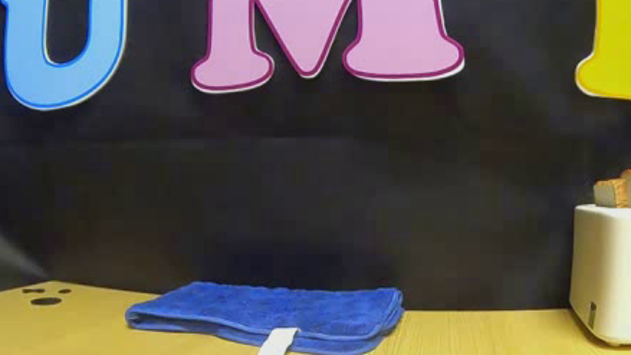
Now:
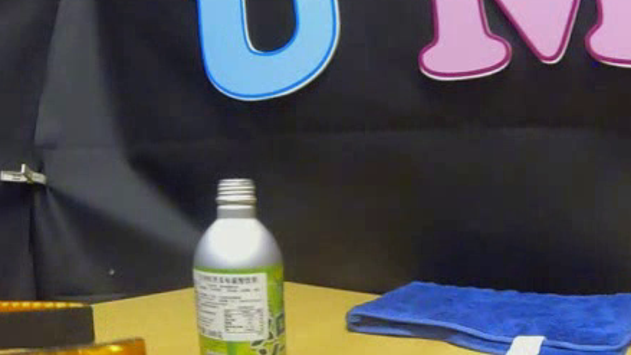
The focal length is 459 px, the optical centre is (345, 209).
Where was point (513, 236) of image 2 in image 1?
[276, 237]
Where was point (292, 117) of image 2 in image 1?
[79, 125]
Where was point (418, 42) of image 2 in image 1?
[193, 57]
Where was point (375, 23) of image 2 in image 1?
[161, 37]
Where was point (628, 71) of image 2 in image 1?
[382, 84]
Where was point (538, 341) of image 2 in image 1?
[291, 332]
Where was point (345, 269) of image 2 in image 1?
[126, 270]
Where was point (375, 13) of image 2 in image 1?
[162, 27]
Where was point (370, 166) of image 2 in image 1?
[145, 173]
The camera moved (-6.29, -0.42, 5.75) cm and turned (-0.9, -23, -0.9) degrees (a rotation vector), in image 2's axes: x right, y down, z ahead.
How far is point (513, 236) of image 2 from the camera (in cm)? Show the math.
Match in image 1: (276, 237)
Lens distortion: too large to triangulate
Depth by eye ≈ 59.8 cm
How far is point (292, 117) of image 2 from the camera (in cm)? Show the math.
Match in image 1: (79, 125)
Lens distortion: too large to triangulate
Depth by eye ≈ 73.0 cm
